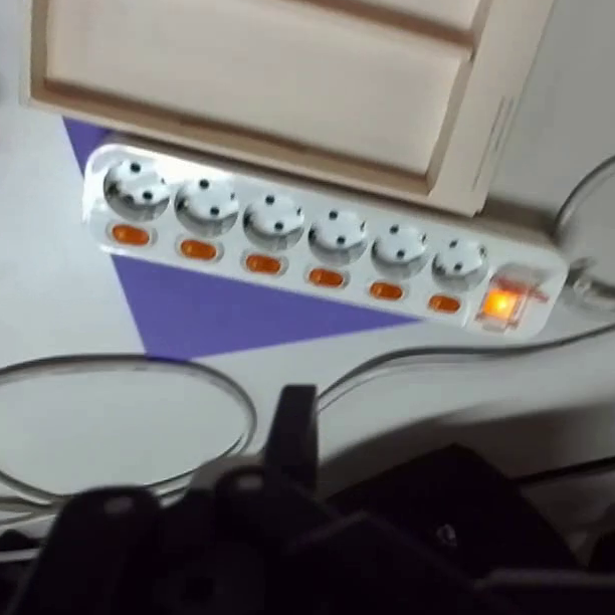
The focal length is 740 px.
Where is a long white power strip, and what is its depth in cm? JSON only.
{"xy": [187, 211], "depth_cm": 46.9}
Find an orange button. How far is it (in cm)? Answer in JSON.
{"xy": [388, 291], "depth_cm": 49.7}
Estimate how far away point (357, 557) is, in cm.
9.0
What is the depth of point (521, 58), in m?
0.440
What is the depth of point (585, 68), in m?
0.469
